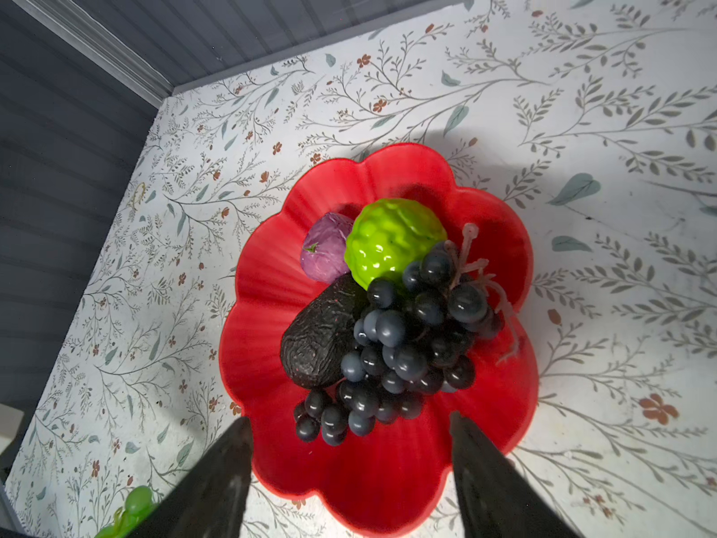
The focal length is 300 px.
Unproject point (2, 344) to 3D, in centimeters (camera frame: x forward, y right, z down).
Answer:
(50.3, -60.5, 12.1)

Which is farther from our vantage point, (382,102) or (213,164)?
(213,164)

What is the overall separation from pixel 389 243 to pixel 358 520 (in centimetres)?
15.6

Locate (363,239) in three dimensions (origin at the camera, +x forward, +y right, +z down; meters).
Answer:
(0.200, 0.002, -0.019)

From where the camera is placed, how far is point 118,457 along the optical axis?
37.3 centimetres

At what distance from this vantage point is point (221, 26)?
0.476 meters

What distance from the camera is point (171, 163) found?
51.8cm

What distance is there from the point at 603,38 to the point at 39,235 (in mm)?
819

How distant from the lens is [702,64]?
20.1 cm

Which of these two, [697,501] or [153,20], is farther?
[153,20]

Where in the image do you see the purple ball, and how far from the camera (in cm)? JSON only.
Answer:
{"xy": [326, 249], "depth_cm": 23.8}

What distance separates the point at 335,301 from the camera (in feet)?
0.743

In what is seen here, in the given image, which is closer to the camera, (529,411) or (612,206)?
(529,411)

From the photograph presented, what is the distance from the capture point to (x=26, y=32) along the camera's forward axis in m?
0.485

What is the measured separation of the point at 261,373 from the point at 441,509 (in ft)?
0.548

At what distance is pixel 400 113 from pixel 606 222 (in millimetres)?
204

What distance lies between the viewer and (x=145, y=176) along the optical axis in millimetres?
554

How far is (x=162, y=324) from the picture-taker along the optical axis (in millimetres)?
404

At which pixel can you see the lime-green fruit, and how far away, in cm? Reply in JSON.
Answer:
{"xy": [393, 242], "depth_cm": 19.2}
